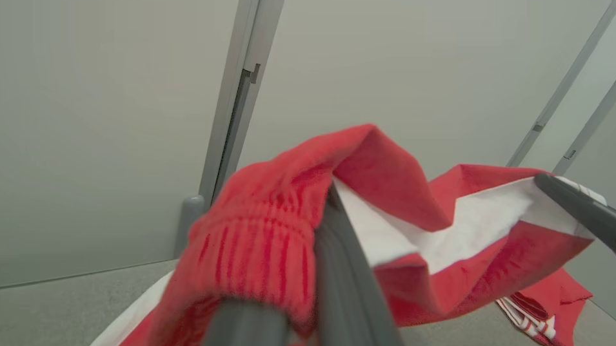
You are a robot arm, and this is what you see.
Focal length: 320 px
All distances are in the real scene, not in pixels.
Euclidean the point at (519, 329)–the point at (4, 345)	518 mm
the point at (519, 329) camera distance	405 mm
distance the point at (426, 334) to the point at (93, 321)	322 mm
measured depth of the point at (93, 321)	273 mm
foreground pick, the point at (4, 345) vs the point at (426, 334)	the point at (4, 345)
